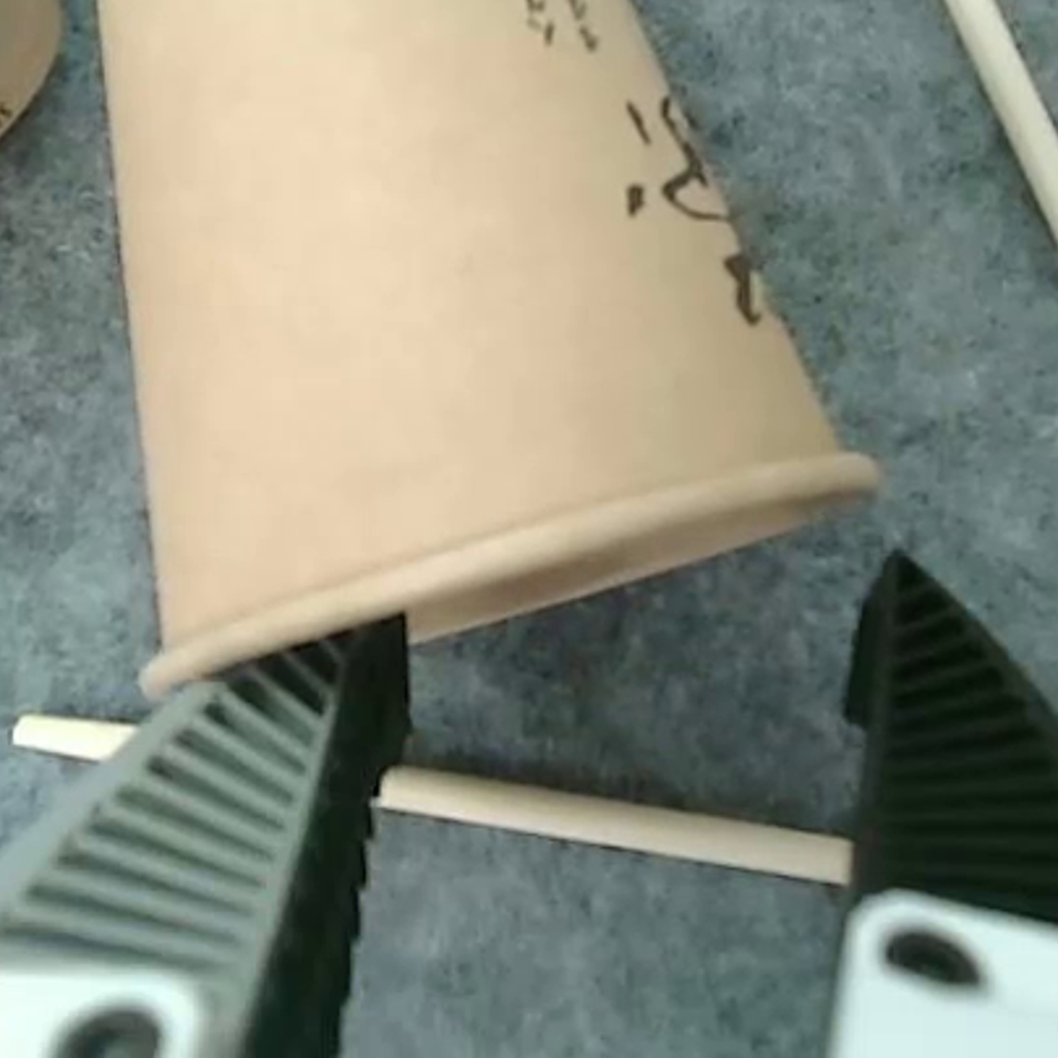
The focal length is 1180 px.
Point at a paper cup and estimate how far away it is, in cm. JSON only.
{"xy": [395, 249], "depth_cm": 10.1}
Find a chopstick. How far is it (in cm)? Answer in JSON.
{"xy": [602, 826], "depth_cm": 16.0}
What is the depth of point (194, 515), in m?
0.10
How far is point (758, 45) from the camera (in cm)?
16.9
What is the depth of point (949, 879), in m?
0.08
